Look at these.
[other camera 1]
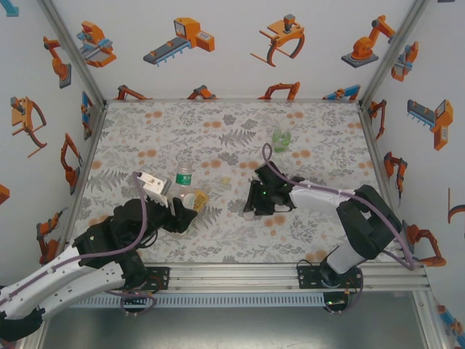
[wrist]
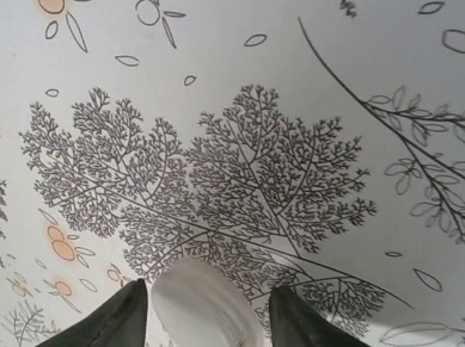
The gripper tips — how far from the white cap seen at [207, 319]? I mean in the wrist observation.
0.008 m from the fingertips.
